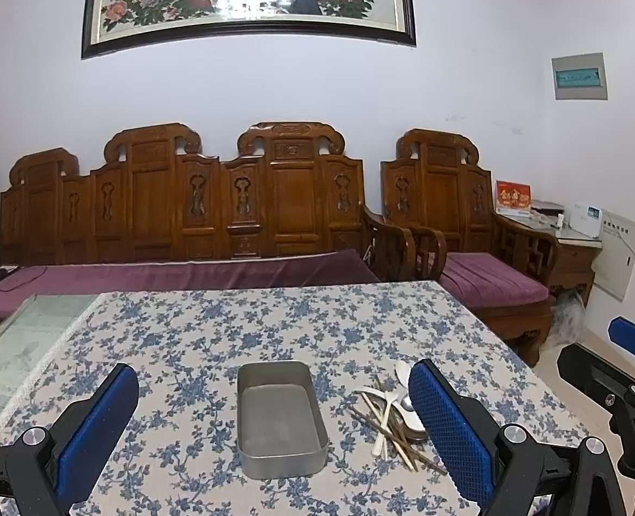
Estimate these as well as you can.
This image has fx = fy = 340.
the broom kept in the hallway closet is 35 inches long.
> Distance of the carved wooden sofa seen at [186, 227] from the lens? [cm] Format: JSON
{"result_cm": 152.3}
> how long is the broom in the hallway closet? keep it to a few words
35 inches
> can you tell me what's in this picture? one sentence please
a robot's blue-padded grippers are over a table with a blue floral cloth, a grey metal tin and a pile of utensils, with carved wooden seating against the wall behind.
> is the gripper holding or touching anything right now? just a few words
no, nothing held
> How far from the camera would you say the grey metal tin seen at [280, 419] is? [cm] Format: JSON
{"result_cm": 49.2}
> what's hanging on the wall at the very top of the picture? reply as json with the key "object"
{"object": "framed floral picture"}
